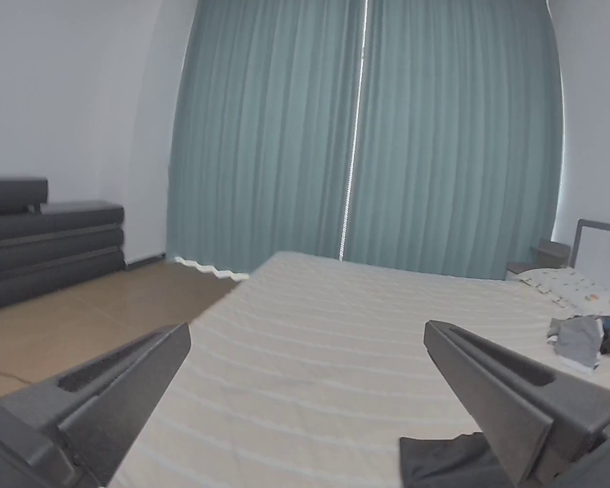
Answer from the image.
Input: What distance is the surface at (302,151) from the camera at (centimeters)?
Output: It's about 185.1 centimeters away.
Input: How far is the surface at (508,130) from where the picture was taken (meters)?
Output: Approximately 1.459 meters.
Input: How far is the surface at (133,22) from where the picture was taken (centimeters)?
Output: 144.9 centimeters from the camera.
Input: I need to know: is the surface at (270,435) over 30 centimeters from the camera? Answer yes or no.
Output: yes
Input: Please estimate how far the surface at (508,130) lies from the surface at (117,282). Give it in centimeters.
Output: It comes to 316.8 centimeters.
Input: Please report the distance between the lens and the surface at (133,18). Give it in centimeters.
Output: I'd estimate 144.2 centimeters.
